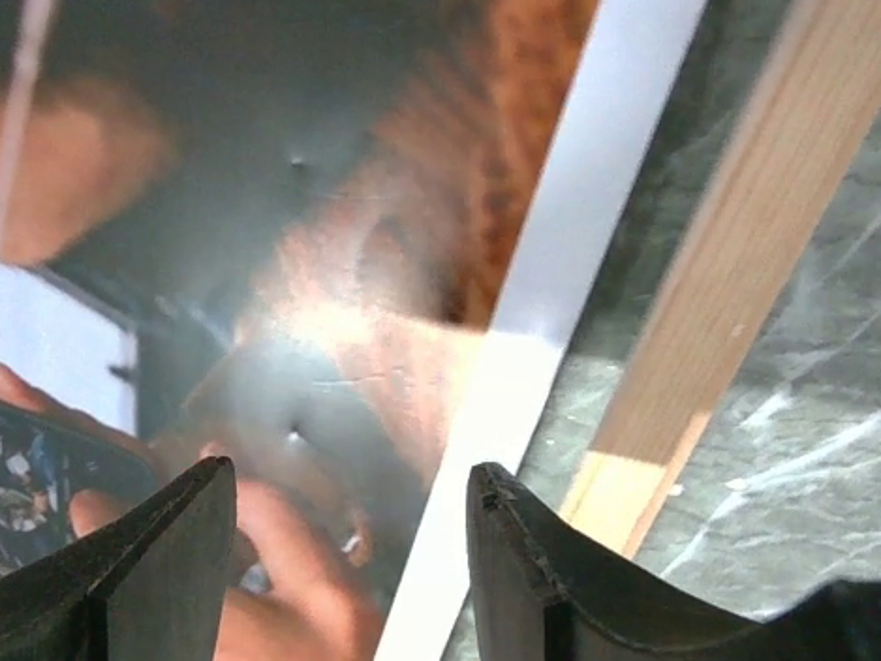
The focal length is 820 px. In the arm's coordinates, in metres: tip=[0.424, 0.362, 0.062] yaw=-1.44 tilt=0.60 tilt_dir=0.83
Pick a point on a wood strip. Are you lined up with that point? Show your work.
Wood strip: pixel (866, 0)
Where the gripper would land if it went straight down: (435, 382)
Error right in the picture ≈ 0.070 m
Error up in the picture ≈ 0.080 m
Picture right, in the arm's axes = (cos(yaw), sin(yaw)) = (cos(-1.44), sin(-1.44)) = (0.130, -0.991)
Picture up, in the arm's axes = (-sin(yaw), cos(yaw)) = (0.991, 0.130)
Move = error right * picture right + error up * picture up = 0.070 * (0.130, -0.991) + 0.080 * (0.991, 0.130) = (0.088, -0.059) m
Target = tip + move = (0.424, 0.362) + (0.088, -0.059) = (0.512, 0.303) m
Distance to move = sqrt(0.088^2 + (-0.059)^2) = 0.106 m
Lined up (within 0.02 m)? 0.106 >= 0.02, so no
